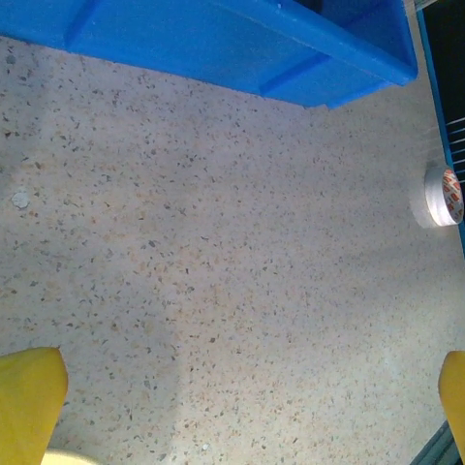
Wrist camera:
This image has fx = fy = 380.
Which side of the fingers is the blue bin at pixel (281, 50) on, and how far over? 1.7 cm right
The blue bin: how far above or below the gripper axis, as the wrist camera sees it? 6.7 cm up
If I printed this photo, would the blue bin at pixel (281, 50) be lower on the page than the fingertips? no
